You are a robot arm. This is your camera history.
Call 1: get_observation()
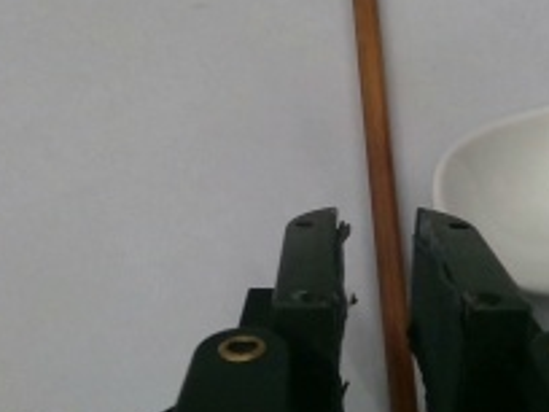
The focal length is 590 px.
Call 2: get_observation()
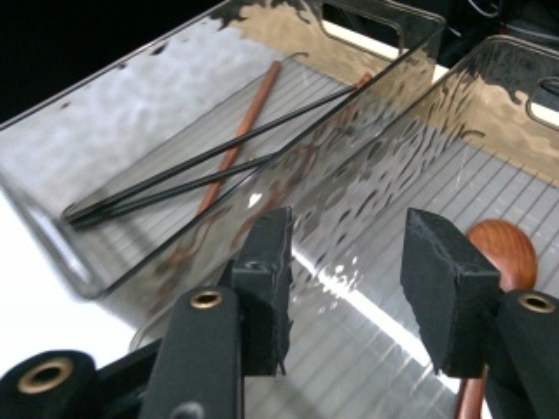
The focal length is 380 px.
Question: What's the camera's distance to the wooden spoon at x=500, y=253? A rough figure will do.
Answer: roughly 20 centimetres

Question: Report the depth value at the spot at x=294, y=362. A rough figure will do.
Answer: roughly 20 centimetres

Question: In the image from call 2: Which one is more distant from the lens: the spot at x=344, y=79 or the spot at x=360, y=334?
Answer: the spot at x=344, y=79

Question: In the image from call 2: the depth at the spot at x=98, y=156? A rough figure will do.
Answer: roughly 29 centimetres

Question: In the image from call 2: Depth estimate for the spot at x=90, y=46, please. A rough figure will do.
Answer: roughly 53 centimetres

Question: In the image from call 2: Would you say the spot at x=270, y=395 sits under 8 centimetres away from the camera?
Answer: no

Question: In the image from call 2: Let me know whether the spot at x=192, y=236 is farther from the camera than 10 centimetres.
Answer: yes

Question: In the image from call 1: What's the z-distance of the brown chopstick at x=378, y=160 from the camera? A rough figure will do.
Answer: roughly 14 centimetres

